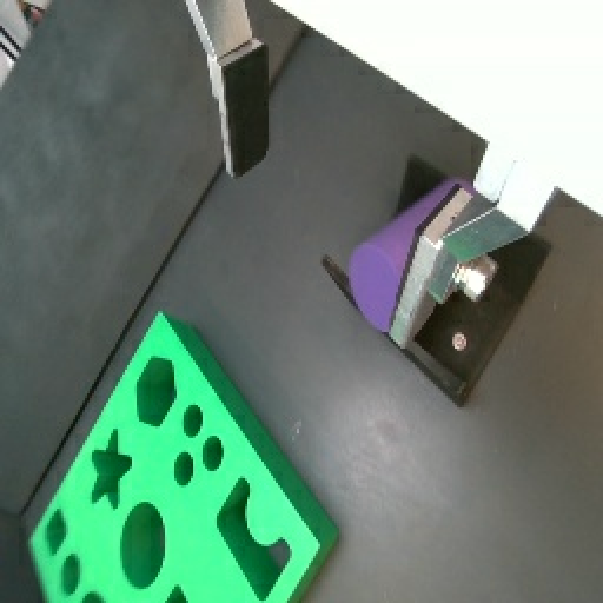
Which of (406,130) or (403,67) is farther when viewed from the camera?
(406,130)

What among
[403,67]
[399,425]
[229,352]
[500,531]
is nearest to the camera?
[403,67]

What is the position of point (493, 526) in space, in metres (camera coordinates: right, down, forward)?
(0.145, 0.121, 0.266)

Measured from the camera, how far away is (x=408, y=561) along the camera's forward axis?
283mm

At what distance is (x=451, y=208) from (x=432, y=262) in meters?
0.014

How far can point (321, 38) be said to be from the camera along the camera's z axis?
1.407 ft

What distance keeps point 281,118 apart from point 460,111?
384 mm

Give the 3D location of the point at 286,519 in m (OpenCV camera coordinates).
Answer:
(-0.006, 0.122, 0.278)

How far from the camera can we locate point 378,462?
30.8 cm

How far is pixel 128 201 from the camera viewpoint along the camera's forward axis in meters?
0.424

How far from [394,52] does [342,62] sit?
1.222 feet

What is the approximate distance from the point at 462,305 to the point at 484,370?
0.138ft

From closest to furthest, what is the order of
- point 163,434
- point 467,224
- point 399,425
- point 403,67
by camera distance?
point 403,67, point 467,224, point 399,425, point 163,434

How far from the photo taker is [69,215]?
411mm

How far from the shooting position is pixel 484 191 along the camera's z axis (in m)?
0.098

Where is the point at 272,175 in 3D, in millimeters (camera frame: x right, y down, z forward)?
(-25, -109, 416)

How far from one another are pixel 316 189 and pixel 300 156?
40mm

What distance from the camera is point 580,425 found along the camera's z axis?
0.258 metres

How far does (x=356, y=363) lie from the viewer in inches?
13.08

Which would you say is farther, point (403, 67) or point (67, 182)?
point (67, 182)

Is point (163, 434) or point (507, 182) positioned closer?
point (507, 182)

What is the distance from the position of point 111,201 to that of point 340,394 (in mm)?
304

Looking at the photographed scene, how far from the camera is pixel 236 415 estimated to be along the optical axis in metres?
0.327
